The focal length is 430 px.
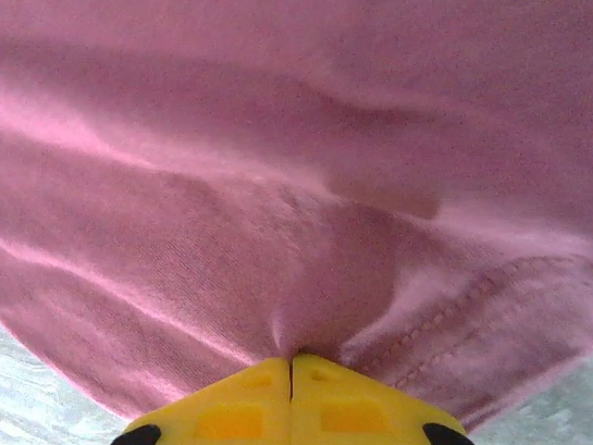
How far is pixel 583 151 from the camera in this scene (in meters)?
0.070

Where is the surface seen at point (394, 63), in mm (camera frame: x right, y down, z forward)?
(17, -28, 74)

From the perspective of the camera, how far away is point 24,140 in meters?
0.101

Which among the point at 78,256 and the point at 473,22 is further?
the point at 78,256

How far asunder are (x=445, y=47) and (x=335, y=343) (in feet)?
0.199

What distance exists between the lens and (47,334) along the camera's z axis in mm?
115

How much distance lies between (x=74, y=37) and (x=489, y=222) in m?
0.091

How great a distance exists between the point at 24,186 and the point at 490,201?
0.107 metres

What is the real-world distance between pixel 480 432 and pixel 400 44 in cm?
7.9

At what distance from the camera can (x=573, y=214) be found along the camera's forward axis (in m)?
0.072

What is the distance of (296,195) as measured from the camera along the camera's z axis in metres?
0.087

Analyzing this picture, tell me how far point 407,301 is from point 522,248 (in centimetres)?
2.3

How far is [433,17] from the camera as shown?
0.070m

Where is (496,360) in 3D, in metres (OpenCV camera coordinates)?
(0.039, 0.027, 0.083)

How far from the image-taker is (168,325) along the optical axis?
0.341ft

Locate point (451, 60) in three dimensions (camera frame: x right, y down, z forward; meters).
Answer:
(0.026, -0.027, 0.071)

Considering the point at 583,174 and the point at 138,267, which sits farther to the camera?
the point at 138,267

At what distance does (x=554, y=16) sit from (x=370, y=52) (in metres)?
0.028

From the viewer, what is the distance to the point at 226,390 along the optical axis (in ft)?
0.249

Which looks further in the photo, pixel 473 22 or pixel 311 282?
pixel 311 282

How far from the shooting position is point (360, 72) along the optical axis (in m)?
0.076
